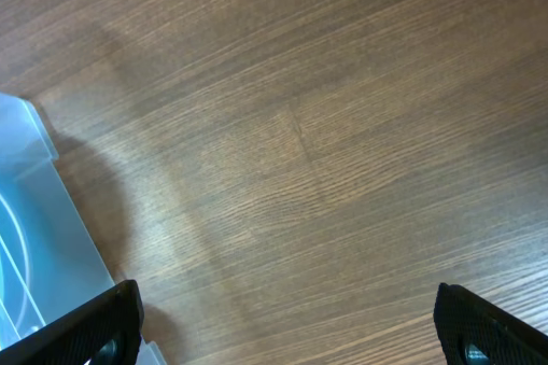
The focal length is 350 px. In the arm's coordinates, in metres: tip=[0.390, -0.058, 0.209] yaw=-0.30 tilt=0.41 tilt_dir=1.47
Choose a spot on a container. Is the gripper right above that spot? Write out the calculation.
Container: at (31, 269)
Where the gripper would land: (319, 201)
Error right in the picture ≈ -0.222 m
Error up in the picture ≈ -0.049 m
Picture right, in the arm's axes = (cos(yaw), sin(yaw)) = (cos(-0.30), sin(-0.30)) = (0.955, -0.296)
Picture up, in the arm's axes = (-sin(yaw), cos(yaw)) = (0.296, 0.955)
Move = error right · picture right + error up · picture up = -0.222 · (0.955, -0.296) + (-0.049) · (0.296, 0.955) = (-0.227, 0.019) m
Goal = tip + move = (0.390, -0.058) + (-0.227, 0.019) = (0.163, -0.039) m
Distance to move = √((-0.227)² + 0.019²) = 0.228 m
Lined up (within 0.02 m)? 0.228 ≥ 0.02, so no
